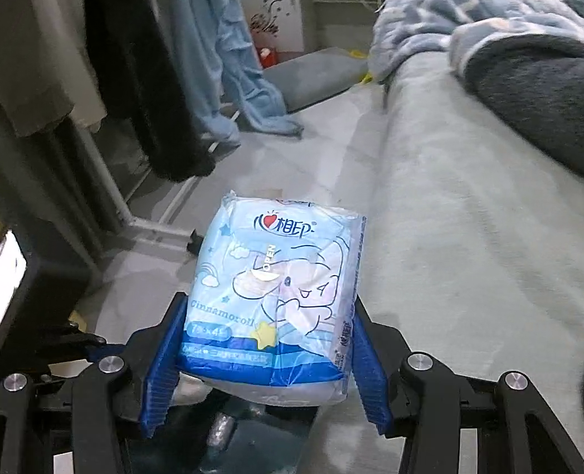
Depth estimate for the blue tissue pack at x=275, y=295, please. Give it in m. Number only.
0.104
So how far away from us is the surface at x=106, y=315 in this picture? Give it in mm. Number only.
710
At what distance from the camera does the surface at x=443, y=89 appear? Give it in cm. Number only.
40.0
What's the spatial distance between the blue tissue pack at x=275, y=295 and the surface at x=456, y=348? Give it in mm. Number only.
144
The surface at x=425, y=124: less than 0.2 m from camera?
no
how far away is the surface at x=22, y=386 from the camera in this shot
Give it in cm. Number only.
5.8
